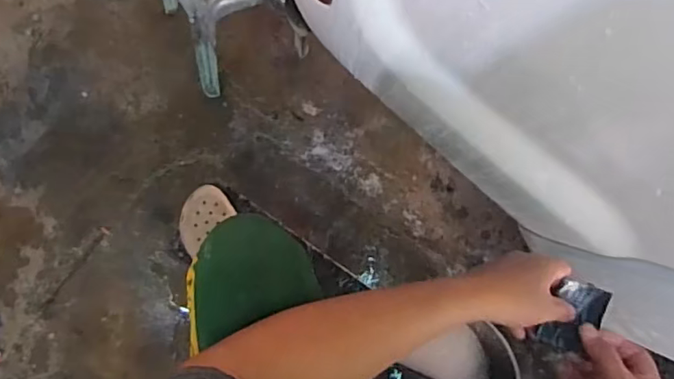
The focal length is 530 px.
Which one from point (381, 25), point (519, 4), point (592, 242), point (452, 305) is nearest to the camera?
point (519, 4)

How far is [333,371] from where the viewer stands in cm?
44.3

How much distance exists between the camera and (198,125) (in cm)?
148.6

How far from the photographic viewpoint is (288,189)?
1.489m

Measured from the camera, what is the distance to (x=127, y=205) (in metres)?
1.414

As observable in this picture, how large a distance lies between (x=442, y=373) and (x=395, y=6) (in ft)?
1.963

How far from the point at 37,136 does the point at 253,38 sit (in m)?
0.681

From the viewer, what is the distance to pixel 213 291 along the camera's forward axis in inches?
19.88

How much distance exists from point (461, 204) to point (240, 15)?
2.705 feet

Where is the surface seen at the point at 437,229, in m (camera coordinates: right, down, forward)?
(0.265, 0.106, 1.502)

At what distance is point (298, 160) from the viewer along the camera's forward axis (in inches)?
59.14

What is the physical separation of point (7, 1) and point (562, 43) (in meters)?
1.683

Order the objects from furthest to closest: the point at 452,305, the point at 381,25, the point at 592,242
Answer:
the point at 592,242
the point at 381,25
the point at 452,305

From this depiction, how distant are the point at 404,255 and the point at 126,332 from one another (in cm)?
77.4

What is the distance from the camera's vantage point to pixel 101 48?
1.466 meters

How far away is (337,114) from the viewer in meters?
1.529

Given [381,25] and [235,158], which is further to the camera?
[235,158]

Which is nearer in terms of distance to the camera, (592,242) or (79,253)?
(592,242)

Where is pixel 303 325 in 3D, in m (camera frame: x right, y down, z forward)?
(-0.029, 0.111, 0.444)

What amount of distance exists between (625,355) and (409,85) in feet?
1.193

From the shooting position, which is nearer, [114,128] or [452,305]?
[452,305]

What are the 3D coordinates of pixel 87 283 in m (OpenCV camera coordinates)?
(-0.678, 0.256, 1.387)

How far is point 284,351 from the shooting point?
432 millimetres
